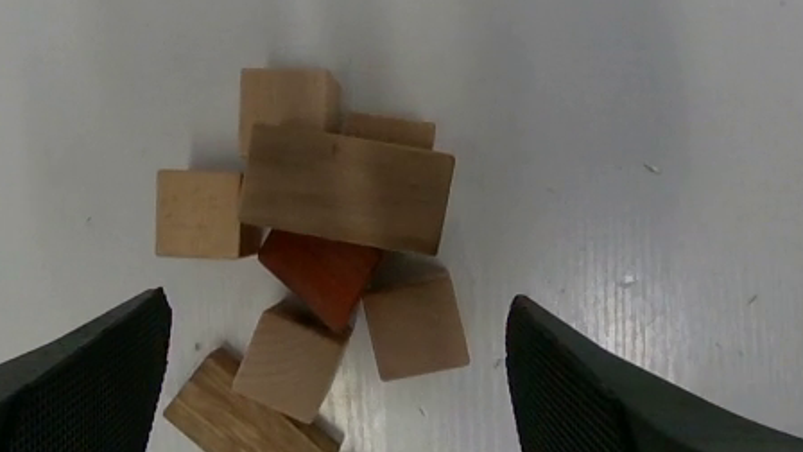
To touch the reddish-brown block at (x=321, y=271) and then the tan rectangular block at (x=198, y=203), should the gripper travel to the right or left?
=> Left
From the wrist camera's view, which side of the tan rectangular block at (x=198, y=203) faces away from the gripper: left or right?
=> Left
